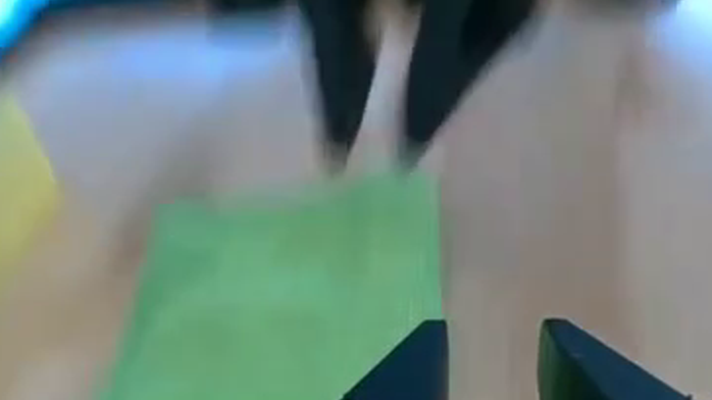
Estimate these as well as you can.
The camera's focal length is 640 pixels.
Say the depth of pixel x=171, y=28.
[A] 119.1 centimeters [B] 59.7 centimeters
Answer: [B]
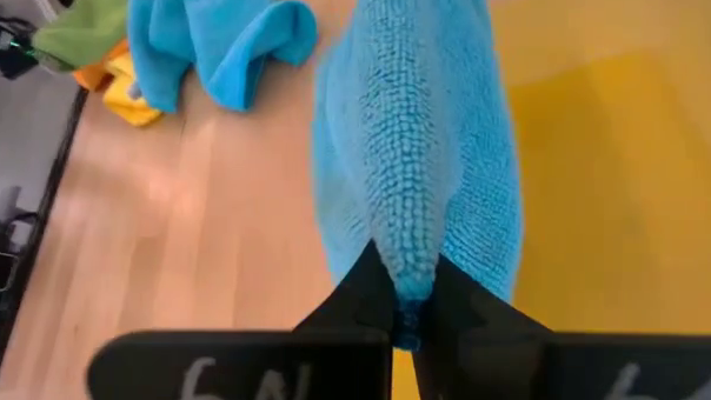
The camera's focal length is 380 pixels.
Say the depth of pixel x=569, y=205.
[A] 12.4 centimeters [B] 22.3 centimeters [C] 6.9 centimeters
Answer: [B]
